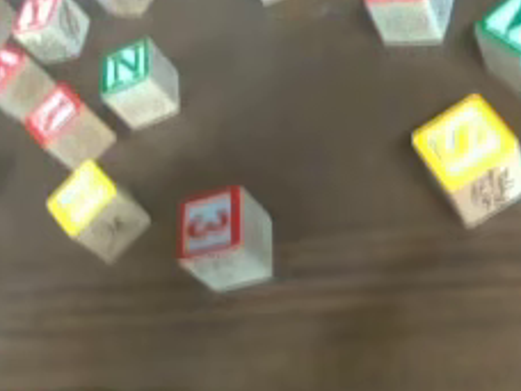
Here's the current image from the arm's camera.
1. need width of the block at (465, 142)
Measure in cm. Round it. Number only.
3
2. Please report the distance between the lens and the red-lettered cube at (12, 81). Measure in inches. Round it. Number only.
17
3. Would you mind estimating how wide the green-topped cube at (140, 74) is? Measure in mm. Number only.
41
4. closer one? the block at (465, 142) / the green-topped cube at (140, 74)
block
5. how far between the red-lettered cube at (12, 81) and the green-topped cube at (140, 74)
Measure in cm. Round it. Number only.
10
